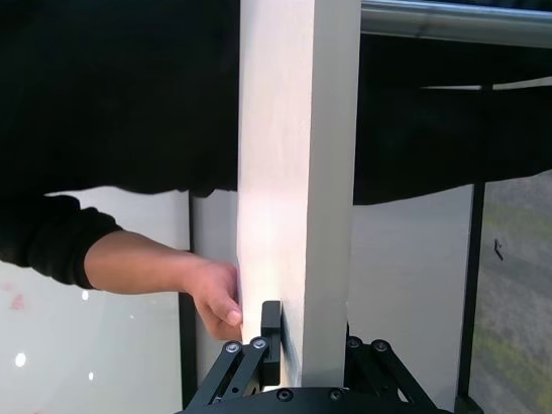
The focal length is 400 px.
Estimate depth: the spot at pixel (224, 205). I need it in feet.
approximately 4.2 ft

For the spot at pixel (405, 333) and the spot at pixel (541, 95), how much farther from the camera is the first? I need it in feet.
approximately 2.5 ft

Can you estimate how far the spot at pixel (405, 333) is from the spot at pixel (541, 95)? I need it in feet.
approximately 3.3 ft

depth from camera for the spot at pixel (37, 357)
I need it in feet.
approximately 4.3 ft

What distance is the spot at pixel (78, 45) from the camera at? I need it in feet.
approximately 1.5 ft

